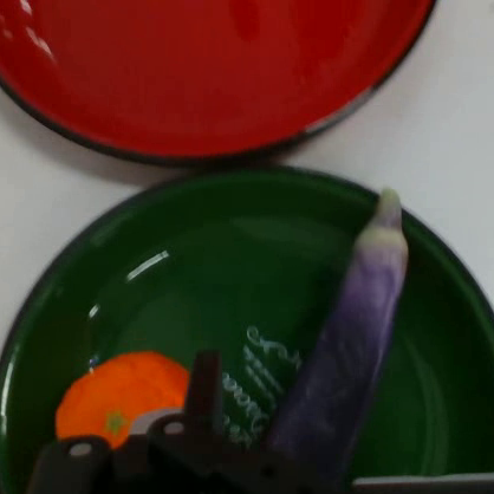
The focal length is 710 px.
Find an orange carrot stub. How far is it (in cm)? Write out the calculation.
Location: (118, 397)
Endpoints: (57, 436), (179, 363)
Apparent size = sqrt((179 - 57)**2 + (436 - 363)**2) = 142 px
Real size ~ 5.5 cm
Distance from the camera = focal length * real size / apparent size = 710 * 5.5 / 142 = 27.5 cm
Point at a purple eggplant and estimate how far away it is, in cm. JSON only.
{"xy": [349, 336], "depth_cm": 29.5}
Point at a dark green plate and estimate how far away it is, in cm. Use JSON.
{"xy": [177, 266], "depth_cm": 33.9}
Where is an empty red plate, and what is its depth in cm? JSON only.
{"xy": [189, 70], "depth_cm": 35.7}
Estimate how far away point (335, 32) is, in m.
0.357
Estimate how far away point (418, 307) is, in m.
0.326
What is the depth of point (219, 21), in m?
0.362
